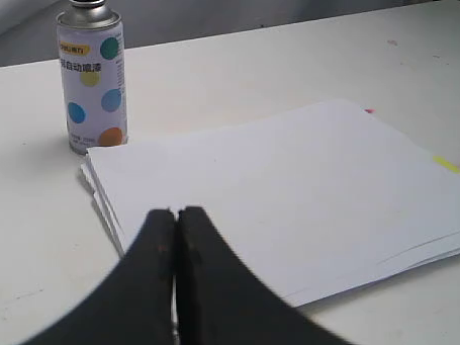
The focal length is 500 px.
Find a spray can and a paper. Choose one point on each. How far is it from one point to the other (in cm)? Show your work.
Spray can: at (92, 73), depth ≈ 44.5 cm
Paper: at (295, 194), depth ≈ 42.4 cm
Difference across the image ≈ 20.6 cm
Depth difference = 44.5 − 42.4 = 2.1 cm
Distance = √(difference across the image² + depth difference²) = √(20.6² + 2.1²) = 20.7 cm
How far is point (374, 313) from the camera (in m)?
0.33
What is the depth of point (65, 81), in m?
0.46
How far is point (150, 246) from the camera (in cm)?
10.4
